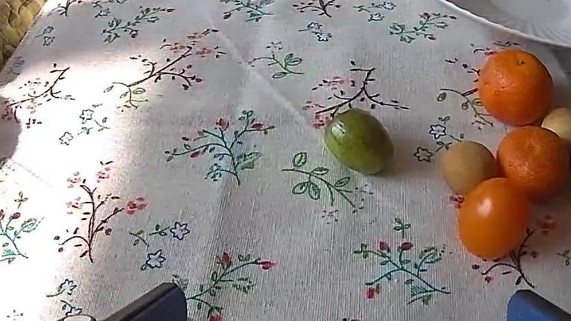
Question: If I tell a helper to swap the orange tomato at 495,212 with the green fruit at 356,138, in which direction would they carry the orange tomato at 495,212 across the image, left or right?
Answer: left

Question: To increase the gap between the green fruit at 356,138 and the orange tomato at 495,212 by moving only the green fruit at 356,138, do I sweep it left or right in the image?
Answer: left

